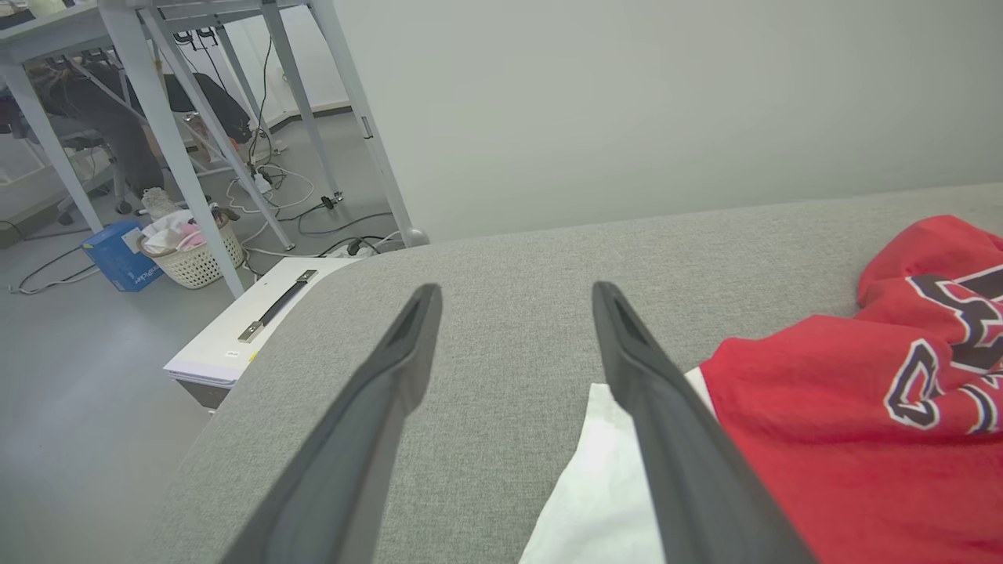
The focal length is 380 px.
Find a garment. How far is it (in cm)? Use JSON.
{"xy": [858, 400], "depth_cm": 18.9}
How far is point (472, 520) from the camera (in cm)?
20.1
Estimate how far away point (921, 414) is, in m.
0.175
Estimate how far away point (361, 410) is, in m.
0.068
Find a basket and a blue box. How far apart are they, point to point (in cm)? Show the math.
Basket: at (190, 265), depth: about 111.0 cm
Blue box: at (127, 267), depth: about 119.1 cm
Offset in the image plane: about 28.8 cm
Depth offset = 119.1 - 111.0 = 8.1 cm
Distance = sqrt(offset in the image plane^2 + depth offset^2) = sqrt(28.8^2 + 8.1^2) = 29.9 cm
